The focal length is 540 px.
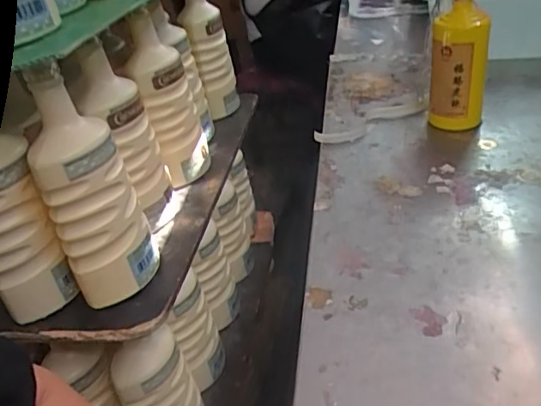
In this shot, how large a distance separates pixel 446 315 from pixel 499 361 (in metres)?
0.067

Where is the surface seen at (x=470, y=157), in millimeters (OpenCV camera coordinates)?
(281, -64, 753)

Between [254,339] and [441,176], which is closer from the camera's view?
[441,176]

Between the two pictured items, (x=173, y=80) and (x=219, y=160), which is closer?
(x=173, y=80)

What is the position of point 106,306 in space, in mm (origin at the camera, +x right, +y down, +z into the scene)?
(-167, 104, 544)

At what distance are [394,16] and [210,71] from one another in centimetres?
57.0

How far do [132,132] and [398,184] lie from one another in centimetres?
34.3

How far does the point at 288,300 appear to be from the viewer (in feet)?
3.634

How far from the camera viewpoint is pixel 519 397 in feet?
1.434

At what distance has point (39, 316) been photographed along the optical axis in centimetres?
54.0

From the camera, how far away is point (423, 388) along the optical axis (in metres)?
0.452

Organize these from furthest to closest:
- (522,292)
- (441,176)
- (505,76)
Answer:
1. (505,76)
2. (441,176)
3. (522,292)

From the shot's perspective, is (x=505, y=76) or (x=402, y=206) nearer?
(x=402, y=206)

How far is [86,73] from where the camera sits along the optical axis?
539mm

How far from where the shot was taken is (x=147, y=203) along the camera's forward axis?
2.096ft

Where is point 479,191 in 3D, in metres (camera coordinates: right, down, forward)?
(0.268, -0.014, 0.686)

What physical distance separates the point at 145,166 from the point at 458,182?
403mm

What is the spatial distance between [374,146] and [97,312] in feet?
1.527

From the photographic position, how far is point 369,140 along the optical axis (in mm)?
819

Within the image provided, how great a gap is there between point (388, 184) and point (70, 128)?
0.411 m

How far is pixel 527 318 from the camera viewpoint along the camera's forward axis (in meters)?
0.513

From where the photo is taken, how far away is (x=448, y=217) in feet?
2.118

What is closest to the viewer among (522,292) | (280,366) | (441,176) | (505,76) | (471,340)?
(471,340)
